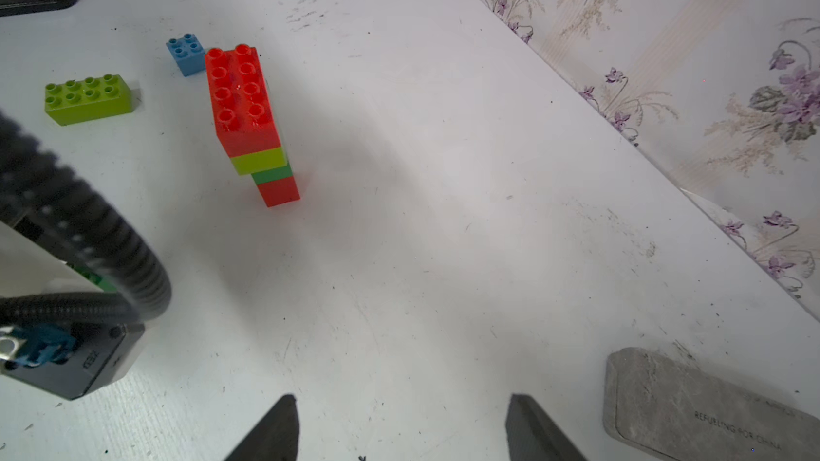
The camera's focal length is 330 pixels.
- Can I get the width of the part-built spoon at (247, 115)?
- The real-world width of the part-built spoon at (247, 115) is close to 0.033 m.
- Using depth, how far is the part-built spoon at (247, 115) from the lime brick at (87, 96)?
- The part-built spoon at (247, 115) and the lime brick at (87, 96) are 0.253 m apart.
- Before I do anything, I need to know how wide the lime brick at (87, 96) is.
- The width of the lime brick at (87, 96) is 0.038 m.
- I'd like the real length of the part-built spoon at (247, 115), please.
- Based on the photo, the length of the part-built spoon at (247, 115) is estimated at 0.130 m.
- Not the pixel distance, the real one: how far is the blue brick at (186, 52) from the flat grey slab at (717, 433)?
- The vector from the blue brick at (186, 52) to the flat grey slab at (717, 433) has a length of 0.590 m.
